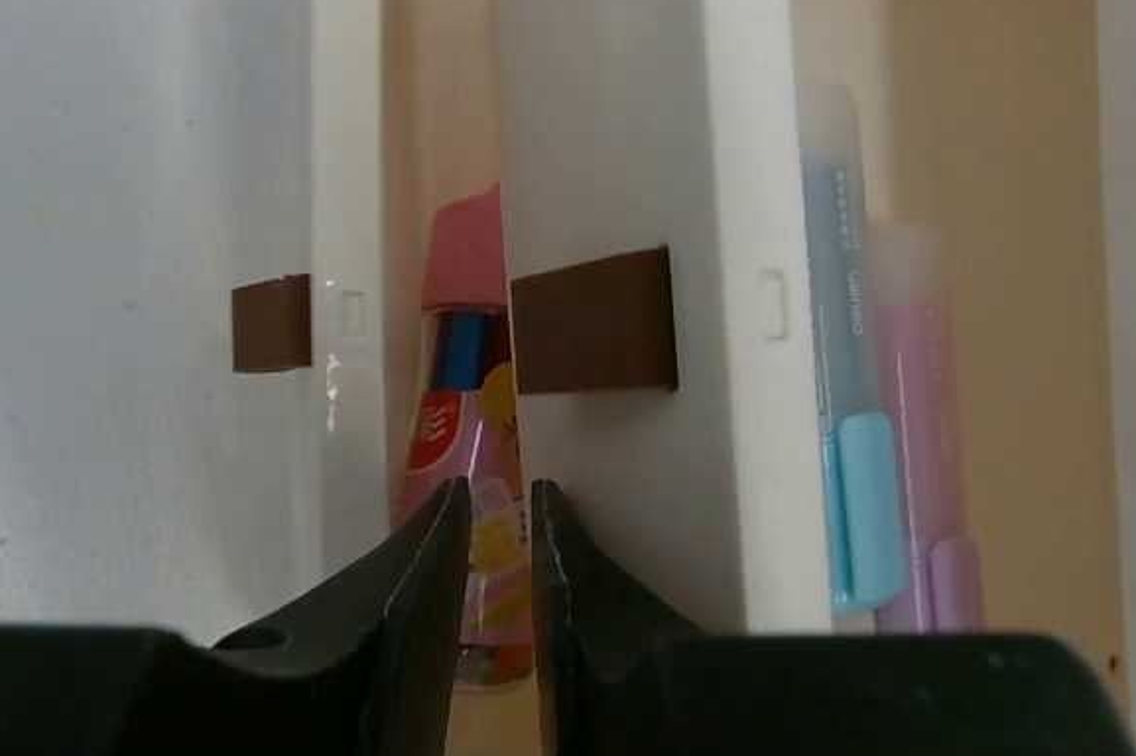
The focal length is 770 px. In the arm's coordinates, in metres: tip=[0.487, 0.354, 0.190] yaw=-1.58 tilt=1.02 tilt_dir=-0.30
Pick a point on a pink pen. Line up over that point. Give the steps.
Pink pen: at (936, 422)
Where the gripper would land: (499, 497)
Error right in the picture ≈ 0.096 m
Error up in the picture ≈ 0.016 m
Picture right, in the arm's axes = (cos(yaw), sin(yaw)) = (cos(-1.58), sin(-1.58)) = (-0.009, -1.000)
Picture up, in the arm's axes = (-sin(yaw), cos(yaw)) = (1.000, -0.009)
Move = error right · picture right + error up · picture up = 0.096 · (-0.009, -1.000) + 0.016 · (1.000, -0.009) = (0.015, -0.096) m
Target = tip + move = (0.487, 0.354) + (0.015, -0.096) = (0.502, 0.258) m
Length of the move = √(0.015² + (-0.096)²) = 0.097 m
Lined up before the move (within 0.02 m)? 0.097 ≥ 0.02, so no
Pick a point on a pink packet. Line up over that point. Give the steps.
Pink packet: at (463, 321)
Where the gripper would land: (499, 497)
Error right in the picture ≈ 0.007 m (measured in the arm's xy plane; from this camera angle, the point appears left of the landing spot)
Error up in the picture ≈ 0.041 m
Picture right, in the arm's axes = (cos(yaw), sin(yaw)) = (cos(-1.58), sin(-1.58)) = (-0.009, -1.000)
Picture up, in the arm's axes = (-sin(yaw), cos(yaw)) = (1.000, -0.009)
Move = error right · picture right + error up · picture up = 0.007 · (-0.009, -1.000) + 0.041 · (1.000, -0.009) = (0.041, -0.007) m
Target = tip + move = (0.487, 0.354) + (0.041, -0.007) = (0.528, 0.347) m
Length of the move = √(0.041² + (-0.007)²) = 0.042 m
Lined up before the move (within 0.02 m)? 0.042 ≥ 0.02, so no
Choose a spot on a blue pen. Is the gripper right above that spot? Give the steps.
Blue pen: at (847, 321)
Where the gripper would land: (499, 497)
Error right in the picture ≈ 0.076 m
Error up in the picture ≈ 0.038 m
Picture right, in the arm's axes = (cos(yaw), sin(yaw)) = (cos(-1.58), sin(-1.58)) = (-0.009, -1.000)
Picture up, in the arm's axes = (-sin(yaw), cos(yaw)) = (1.000, -0.009)
Move = error right · picture right + error up · picture up = 0.076 · (-0.009, -1.000) + 0.038 · (1.000, -0.009) = (0.037, -0.076) m
Target = tip + move = (0.487, 0.354) + (0.037, -0.076) = (0.524, 0.278) m
Length of the move = √(0.037² + (-0.076)²) = 0.085 m
Lined up (within 0.02 m)? 0.085 ≥ 0.02, so no
